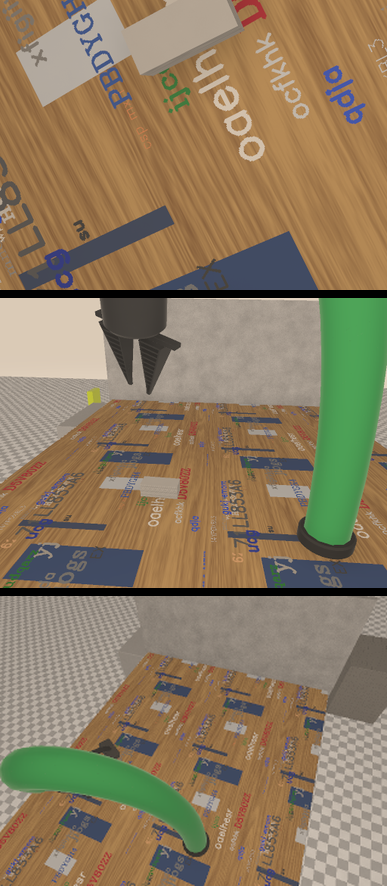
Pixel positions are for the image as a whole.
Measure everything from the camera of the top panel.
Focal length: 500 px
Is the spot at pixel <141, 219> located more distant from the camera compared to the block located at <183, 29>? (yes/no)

Yes

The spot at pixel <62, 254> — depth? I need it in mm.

Along the camera's viewing axis, the spot at pixel <62, 254> is 424 millimetres out.

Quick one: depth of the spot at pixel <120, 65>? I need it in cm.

Measured from the camera, the spot at pixel <120, 65> is 39.2 centimetres away.

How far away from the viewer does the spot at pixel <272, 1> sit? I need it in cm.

The distance from the camera to the spot at pixel <272, 1> is 35.8 centimetres.

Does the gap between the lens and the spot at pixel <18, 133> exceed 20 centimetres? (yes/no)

Yes

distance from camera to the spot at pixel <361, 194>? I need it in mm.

The spot at pixel <361, 194> lies at roughly 357 millimetres from the camera.

